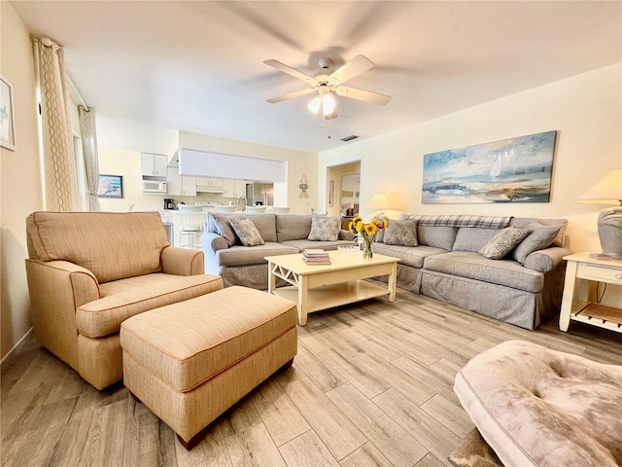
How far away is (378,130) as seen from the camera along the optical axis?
14.3 ft

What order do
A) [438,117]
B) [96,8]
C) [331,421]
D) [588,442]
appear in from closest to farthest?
1. [588,442]
2. [331,421]
3. [96,8]
4. [438,117]

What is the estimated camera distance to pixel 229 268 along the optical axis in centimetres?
277

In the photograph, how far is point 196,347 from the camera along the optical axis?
98cm

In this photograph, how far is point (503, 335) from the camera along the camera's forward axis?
1998 millimetres

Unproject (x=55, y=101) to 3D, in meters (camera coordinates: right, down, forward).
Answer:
(-2.26, -1.17, 2.21)

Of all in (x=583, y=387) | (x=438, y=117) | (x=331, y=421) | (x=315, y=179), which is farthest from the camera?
(x=315, y=179)

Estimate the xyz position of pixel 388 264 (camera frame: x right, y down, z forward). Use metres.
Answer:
(0.78, 0.31, 2.52)

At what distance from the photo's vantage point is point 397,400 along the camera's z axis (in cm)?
129

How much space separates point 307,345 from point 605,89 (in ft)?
11.6

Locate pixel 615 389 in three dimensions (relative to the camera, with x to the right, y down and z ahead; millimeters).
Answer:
(1038, 532, 852)

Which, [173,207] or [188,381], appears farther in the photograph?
[173,207]

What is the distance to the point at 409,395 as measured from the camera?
1.33m

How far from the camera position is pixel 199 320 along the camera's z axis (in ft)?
3.74

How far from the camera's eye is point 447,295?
2617 mm

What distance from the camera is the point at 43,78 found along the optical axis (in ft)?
6.97

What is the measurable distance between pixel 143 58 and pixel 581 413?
359 centimetres

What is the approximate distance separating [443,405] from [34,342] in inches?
103

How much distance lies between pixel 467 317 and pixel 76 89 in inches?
195

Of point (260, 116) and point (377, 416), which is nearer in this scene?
point (377, 416)

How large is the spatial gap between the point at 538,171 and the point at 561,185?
0.24 meters

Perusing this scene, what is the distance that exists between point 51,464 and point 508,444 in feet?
5.06
